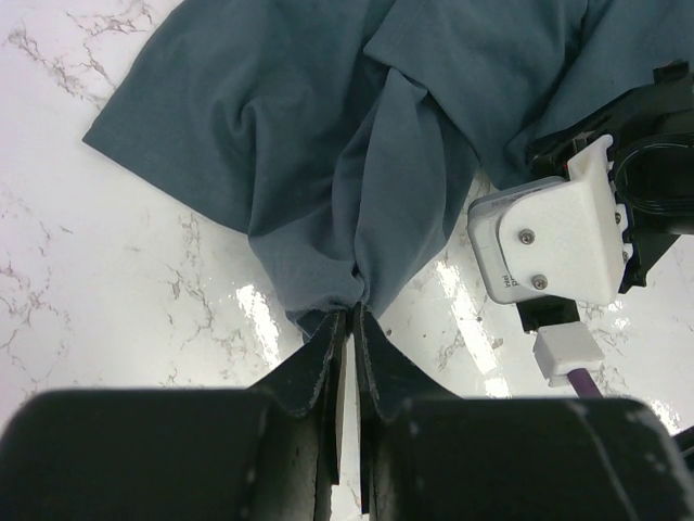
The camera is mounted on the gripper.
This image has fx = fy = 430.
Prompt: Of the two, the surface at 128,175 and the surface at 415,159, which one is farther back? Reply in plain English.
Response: It would be the surface at 128,175.

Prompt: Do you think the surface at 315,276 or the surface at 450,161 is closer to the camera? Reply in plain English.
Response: It looks like the surface at 315,276 is nearer.

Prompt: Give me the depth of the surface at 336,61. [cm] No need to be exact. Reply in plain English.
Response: 29 centimeters from the camera.

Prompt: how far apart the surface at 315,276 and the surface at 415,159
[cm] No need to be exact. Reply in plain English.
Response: Looks like 9 centimeters.

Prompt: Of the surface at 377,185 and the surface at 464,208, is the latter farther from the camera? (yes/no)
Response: Yes.

